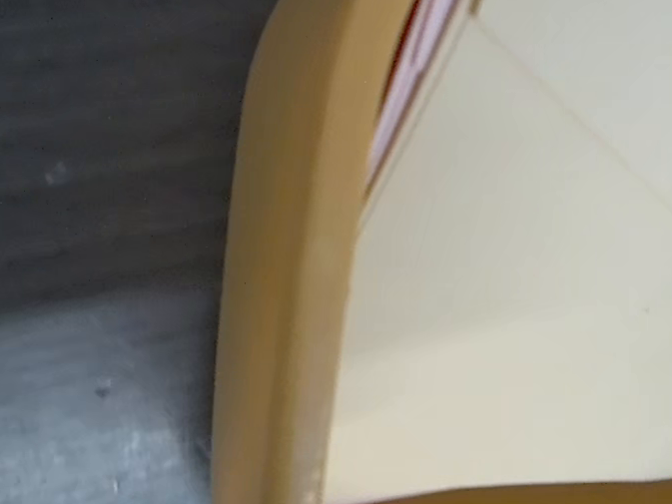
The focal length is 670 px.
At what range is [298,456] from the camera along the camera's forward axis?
0.069 m

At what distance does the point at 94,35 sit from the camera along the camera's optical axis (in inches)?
4.47

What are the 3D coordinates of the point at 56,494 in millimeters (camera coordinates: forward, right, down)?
(132, -57, 46)

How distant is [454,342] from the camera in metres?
0.125

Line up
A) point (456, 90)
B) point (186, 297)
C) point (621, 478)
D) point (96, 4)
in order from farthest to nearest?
point (621, 478) > point (186, 297) > point (96, 4) > point (456, 90)

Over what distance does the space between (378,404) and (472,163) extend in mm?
48

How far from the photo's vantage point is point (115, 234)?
124 millimetres

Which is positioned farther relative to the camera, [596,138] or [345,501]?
[345,501]

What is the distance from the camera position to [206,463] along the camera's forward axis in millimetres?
146

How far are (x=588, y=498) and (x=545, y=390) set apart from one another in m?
0.055

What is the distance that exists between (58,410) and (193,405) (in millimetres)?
27

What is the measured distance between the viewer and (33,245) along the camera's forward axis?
118mm

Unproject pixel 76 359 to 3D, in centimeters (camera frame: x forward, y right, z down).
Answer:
(12.7, -5.1, 2.0)

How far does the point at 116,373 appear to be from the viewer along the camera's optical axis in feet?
0.433

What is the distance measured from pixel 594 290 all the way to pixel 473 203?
0.037m

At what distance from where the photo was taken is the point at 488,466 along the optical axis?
0.152m

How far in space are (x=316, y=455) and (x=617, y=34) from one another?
0.069m

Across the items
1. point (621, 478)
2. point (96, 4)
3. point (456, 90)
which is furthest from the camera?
point (621, 478)

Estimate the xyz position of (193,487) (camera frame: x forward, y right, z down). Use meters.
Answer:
(0.146, -0.032, 0.048)

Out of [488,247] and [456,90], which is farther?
[488,247]

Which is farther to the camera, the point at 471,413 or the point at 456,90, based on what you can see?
the point at 471,413

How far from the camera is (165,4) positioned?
118 millimetres
